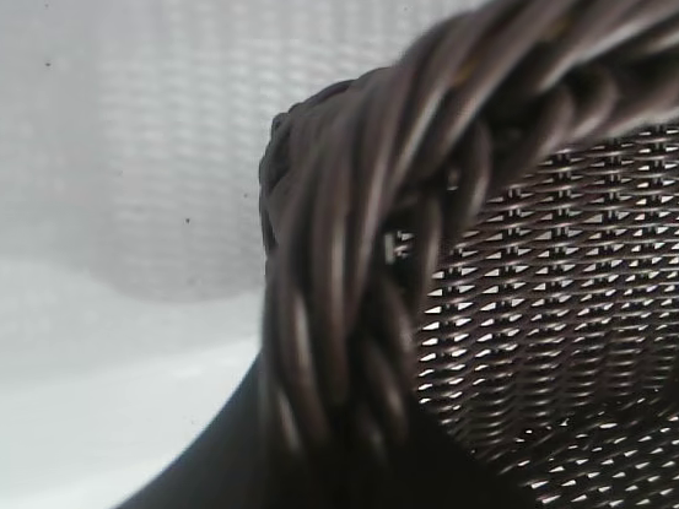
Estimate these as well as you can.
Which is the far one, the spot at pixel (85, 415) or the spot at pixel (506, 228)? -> spot at pixel (85, 415)
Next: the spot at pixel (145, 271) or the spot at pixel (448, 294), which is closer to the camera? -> spot at pixel (448, 294)
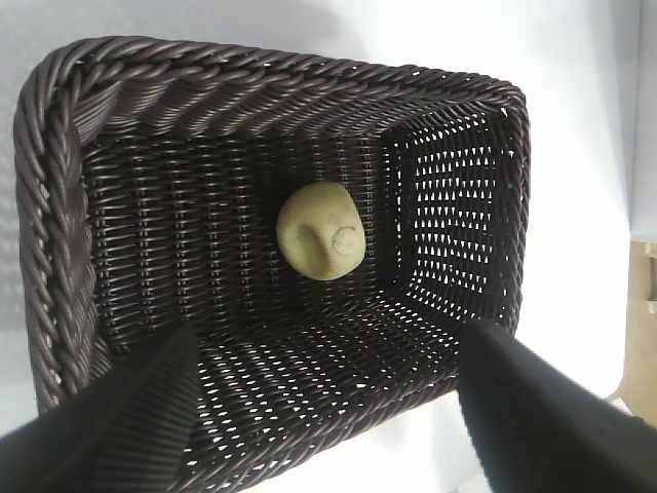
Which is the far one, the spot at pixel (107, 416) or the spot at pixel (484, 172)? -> spot at pixel (484, 172)
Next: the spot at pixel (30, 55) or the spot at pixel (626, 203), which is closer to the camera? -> spot at pixel (30, 55)
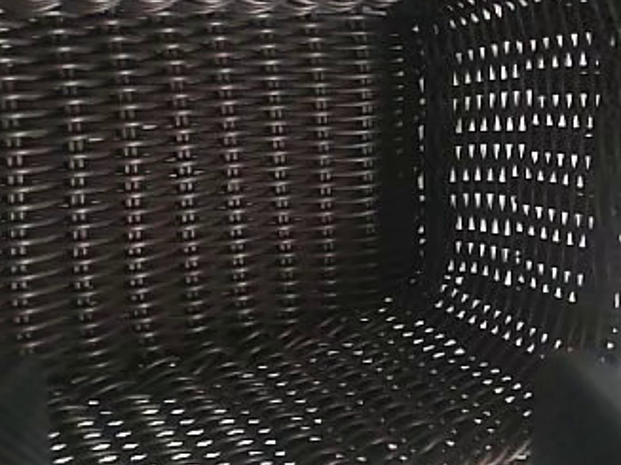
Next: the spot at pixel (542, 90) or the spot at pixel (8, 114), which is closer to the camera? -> spot at pixel (8, 114)
